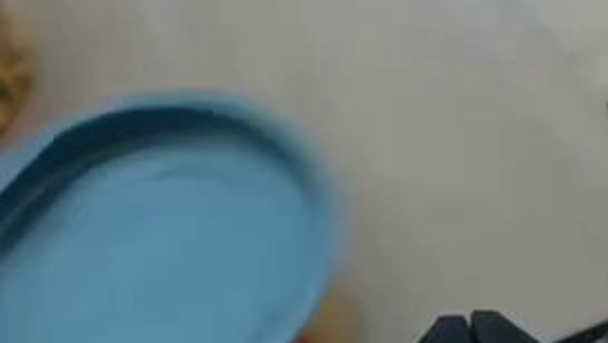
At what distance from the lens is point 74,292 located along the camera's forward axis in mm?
122

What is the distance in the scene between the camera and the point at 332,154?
171 millimetres

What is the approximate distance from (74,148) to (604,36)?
0.190 metres

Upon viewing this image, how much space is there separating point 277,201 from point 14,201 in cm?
4.6

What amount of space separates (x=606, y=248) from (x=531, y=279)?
18 mm

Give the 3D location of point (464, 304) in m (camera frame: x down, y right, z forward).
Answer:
(0.027, 0.033, 0.142)

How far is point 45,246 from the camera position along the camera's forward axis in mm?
128

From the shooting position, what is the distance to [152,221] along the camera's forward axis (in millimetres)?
129

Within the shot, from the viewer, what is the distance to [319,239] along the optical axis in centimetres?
11.8

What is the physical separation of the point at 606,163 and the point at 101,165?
0.108 metres

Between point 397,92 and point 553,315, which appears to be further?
point 397,92

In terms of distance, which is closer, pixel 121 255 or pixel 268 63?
pixel 121 255

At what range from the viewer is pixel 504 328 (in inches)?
3.74

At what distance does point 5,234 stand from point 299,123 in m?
0.074

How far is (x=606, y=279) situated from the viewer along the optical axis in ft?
0.463

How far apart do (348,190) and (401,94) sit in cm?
3.2

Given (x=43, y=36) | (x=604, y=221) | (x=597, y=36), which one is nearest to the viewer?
(x=604, y=221)

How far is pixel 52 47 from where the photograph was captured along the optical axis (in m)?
0.207

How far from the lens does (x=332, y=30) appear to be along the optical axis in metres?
0.200

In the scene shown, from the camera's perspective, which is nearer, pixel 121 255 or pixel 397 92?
pixel 121 255

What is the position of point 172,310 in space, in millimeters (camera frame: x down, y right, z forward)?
(22, -21, 118)

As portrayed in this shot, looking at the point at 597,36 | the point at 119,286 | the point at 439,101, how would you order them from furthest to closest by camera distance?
the point at 597,36, the point at 439,101, the point at 119,286

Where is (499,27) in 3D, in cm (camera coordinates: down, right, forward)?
(-3.9, 5.3, 19.2)
